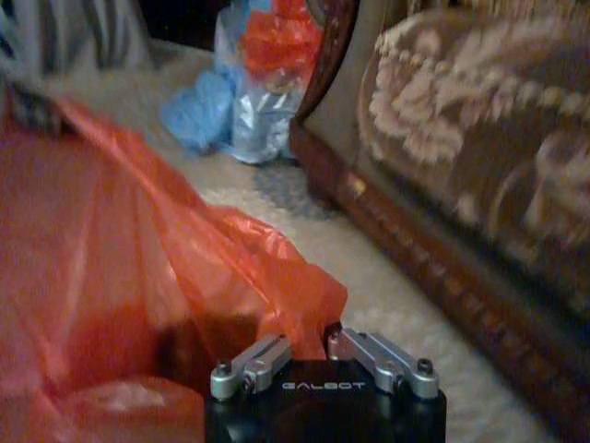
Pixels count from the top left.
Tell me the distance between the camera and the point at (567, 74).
Approximately 37.4 centimeters.
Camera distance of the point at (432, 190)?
Approximately 50.8 centimeters.
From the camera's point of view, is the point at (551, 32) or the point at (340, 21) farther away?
The point at (340, 21).
